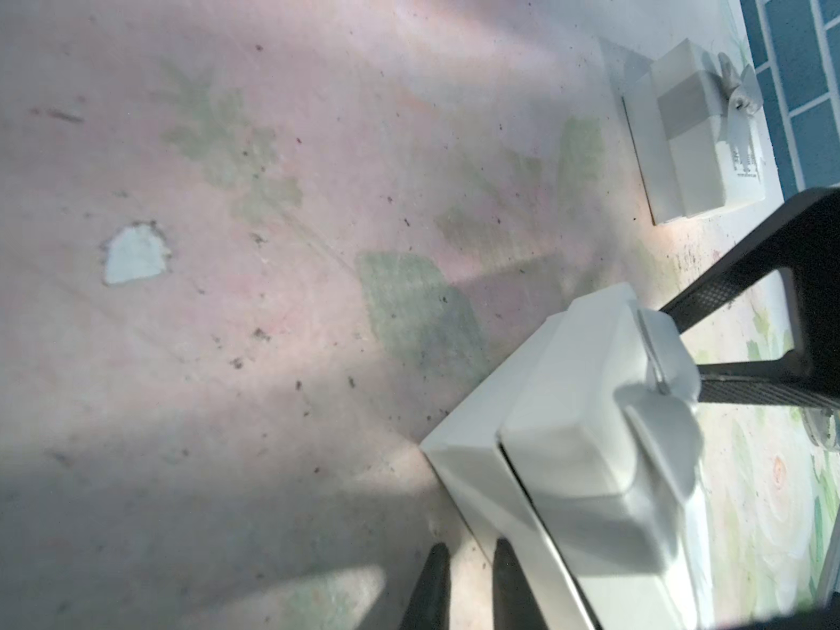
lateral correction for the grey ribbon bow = Right.
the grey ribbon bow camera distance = 7.0in.
